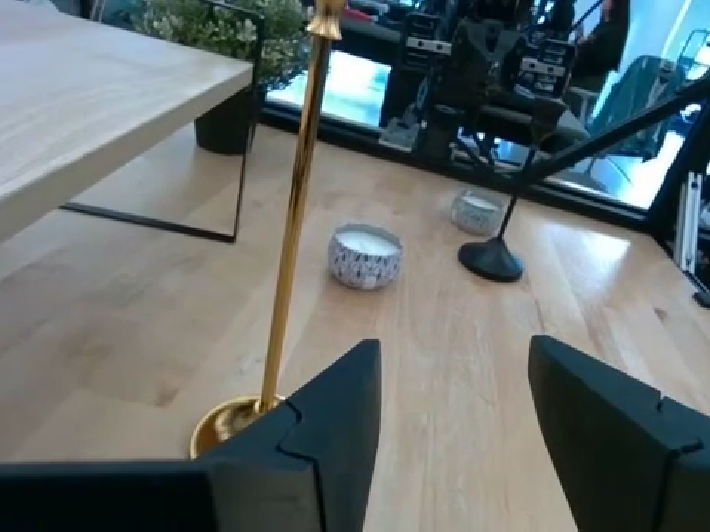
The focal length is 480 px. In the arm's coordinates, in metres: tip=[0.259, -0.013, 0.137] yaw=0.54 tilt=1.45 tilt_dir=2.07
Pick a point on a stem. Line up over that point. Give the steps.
Stem: pixel (289, 252)
Spot straight below the gripper: below the image
Gap right in the image ≈ -0.050 m
Gap up in the image ≈ 0.081 m
Image right, in the arm's axes = (cos(yaw), sin(yaw)) = (cos(0.54), sin(0.54)) = (0.858, 0.514)
Image up, in the arm's axes = (-sin(yaw), cos(yaw)) = (-0.514, 0.858)
Move = gap right * image right + gap up * image up = -0.050 * (0.858, 0.514) + 0.081 * (-0.514, 0.858) = (-0.085, 0.044) m
New position = tip + move = (0.259, -0.013) + (-0.085, 0.044) = (0.174, 0.031) m
Length of the move = sqrt((-0.085)^2 + 0.044^2) = 0.096 m
Lined up before the move (within 0.02 m)? 0.096 >= 0.02, so no
